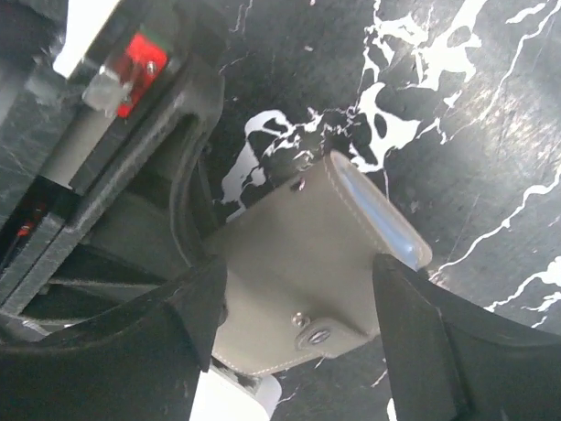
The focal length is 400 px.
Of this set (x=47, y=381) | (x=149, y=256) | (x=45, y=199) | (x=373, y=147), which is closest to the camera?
(x=47, y=381)

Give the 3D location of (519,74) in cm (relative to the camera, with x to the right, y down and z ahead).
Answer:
(8.9, -5.0, 14.1)

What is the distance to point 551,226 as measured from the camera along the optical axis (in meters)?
0.15

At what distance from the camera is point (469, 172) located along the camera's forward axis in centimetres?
15.6

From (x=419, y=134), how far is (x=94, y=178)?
4.72 inches

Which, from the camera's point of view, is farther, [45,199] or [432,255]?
[432,255]

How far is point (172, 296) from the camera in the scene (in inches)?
3.92

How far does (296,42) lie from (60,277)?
12.3cm

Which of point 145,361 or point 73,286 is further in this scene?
point 73,286

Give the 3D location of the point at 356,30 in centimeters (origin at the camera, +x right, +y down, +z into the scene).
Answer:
(3.0, -7.1, 15.5)

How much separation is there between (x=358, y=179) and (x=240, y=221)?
5.1 cm

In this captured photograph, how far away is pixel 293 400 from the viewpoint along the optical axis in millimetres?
214

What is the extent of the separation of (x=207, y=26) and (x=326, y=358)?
0.16 metres

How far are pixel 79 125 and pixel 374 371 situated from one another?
0.17 m

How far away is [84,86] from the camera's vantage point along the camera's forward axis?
0.263ft

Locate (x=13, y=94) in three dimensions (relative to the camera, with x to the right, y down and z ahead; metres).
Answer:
(-0.058, -0.025, 0.089)

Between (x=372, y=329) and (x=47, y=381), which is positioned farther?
(x=372, y=329)

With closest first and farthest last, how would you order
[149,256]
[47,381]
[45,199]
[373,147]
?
[47,381]
[45,199]
[149,256]
[373,147]

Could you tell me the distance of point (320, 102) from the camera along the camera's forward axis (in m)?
0.17

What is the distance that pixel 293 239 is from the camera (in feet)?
0.52

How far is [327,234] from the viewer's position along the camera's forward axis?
153mm

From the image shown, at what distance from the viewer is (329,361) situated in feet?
0.66

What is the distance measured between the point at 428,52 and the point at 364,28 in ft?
0.09
